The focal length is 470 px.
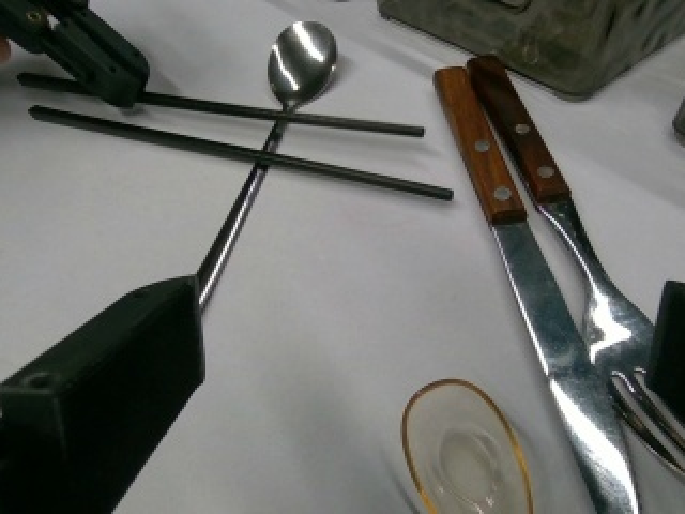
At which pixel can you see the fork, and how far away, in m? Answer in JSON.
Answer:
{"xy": [591, 279], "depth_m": 0.141}

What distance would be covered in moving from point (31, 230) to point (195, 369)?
168 mm

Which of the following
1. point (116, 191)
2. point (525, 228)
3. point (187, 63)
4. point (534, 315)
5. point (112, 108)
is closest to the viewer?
point (534, 315)

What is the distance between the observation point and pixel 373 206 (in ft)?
0.590

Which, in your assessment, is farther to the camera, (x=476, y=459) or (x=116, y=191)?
(x=116, y=191)

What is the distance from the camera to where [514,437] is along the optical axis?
0.116 m

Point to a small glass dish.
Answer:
(463, 450)

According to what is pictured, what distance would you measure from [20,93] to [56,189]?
114 mm

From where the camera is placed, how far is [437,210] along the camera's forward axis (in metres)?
0.173

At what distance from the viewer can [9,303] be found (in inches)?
7.14

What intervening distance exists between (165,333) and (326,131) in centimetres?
16.0

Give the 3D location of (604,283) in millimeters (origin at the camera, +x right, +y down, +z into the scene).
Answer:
(82, 8, 139)

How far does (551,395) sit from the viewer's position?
0.123 m

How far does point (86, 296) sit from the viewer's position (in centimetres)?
17.7

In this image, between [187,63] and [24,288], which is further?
[187,63]

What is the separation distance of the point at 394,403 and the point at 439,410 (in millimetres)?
13

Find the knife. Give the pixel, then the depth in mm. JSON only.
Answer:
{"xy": [523, 258], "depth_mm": 149}

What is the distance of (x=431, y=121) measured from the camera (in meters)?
0.208

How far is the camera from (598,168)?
17.3cm

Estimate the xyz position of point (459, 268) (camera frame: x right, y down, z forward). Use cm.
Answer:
(3.9, 0.4, 15.4)
